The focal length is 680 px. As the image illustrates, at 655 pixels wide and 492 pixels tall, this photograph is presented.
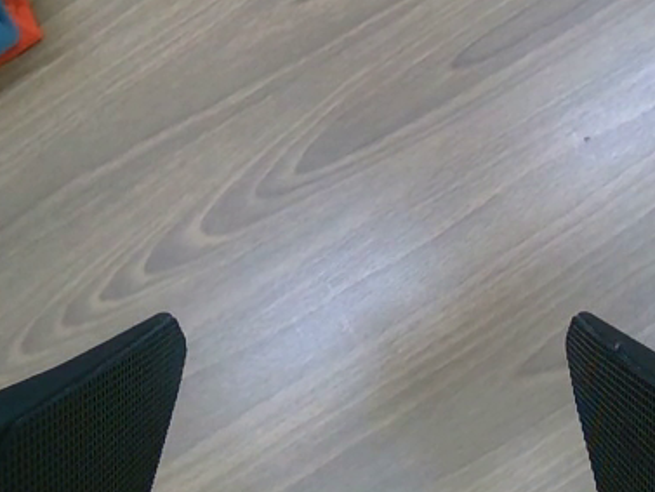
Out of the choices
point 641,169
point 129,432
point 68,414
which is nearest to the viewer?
point 68,414

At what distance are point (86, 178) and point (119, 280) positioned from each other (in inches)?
2.25

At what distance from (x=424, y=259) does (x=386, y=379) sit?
0.206 feet

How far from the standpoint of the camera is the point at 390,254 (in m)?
0.343

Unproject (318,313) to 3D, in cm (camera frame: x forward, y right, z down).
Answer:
(34.6, -0.4, 3.4)

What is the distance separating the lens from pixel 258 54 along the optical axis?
0.361 m

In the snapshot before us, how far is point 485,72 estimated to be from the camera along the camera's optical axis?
341 mm

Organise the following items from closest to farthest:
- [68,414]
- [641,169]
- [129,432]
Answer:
[68,414], [129,432], [641,169]

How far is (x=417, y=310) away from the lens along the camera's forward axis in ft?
1.110

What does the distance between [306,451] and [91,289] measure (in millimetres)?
139

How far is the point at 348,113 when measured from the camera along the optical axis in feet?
1.151

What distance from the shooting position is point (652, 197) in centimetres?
32.3

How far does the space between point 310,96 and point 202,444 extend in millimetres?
185

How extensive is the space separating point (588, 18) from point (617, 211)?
0.100 metres

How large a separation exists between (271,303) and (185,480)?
9.9 centimetres

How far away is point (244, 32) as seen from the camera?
36.3 centimetres

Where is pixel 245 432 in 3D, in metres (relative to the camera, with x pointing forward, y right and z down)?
(0.347, -0.040, 0.093)

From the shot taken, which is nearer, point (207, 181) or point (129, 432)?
point (129, 432)

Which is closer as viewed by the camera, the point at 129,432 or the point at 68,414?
the point at 68,414

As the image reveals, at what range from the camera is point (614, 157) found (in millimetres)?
328

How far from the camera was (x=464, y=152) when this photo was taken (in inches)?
13.39

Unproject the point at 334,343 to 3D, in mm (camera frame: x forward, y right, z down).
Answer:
(344, 4, 49)

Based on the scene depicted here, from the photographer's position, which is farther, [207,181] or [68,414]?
[207,181]
